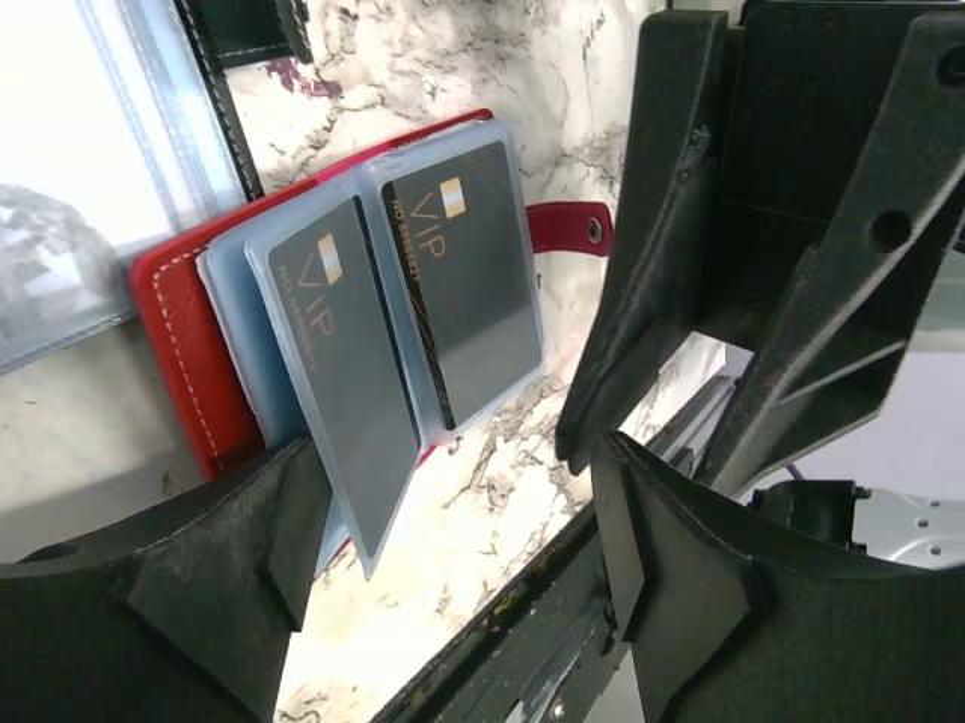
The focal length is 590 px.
To make the centring error on the red card holder at pixel 183,330 worse, should the camera be rotated left or right?
=> right
Would cropping away the right half of this picture keep the part of the red card holder at pixel 183,330 in view?
=> yes
